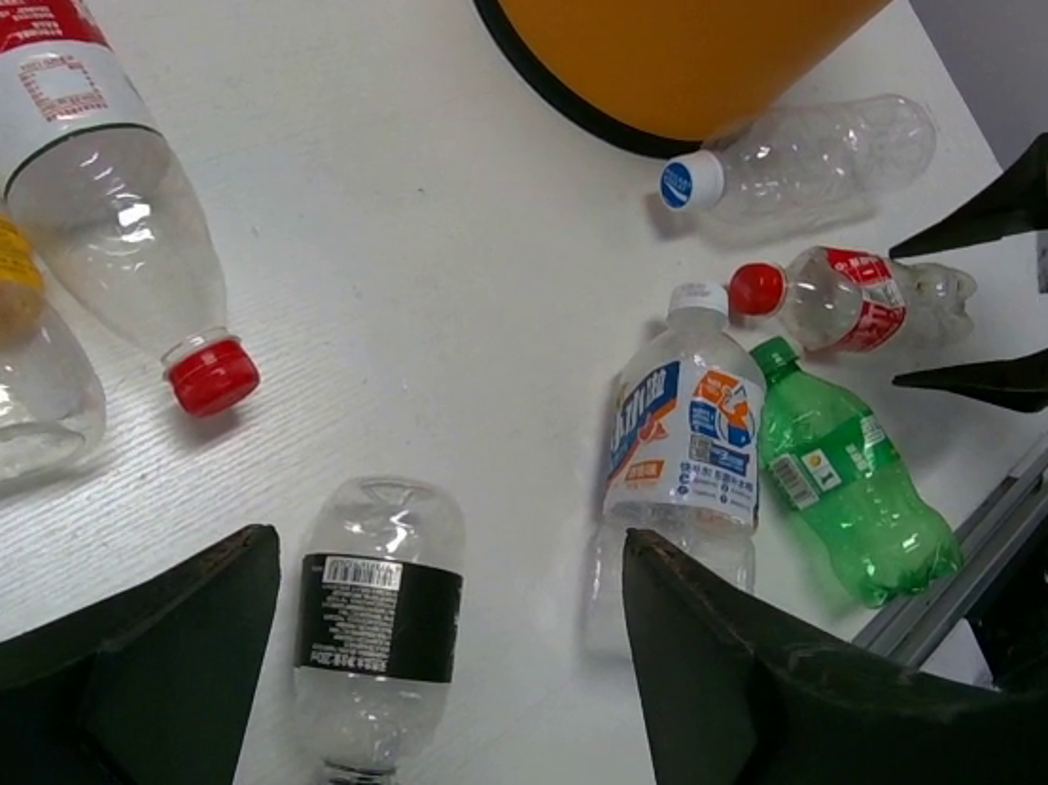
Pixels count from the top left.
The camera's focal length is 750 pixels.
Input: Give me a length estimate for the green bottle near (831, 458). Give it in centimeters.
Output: Somewhere around 15.9 centimeters.
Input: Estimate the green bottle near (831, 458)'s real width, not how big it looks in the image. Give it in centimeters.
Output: 6.1 centimeters, roughly.
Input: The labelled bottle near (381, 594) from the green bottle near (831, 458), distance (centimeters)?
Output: roughly 26.7 centimeters
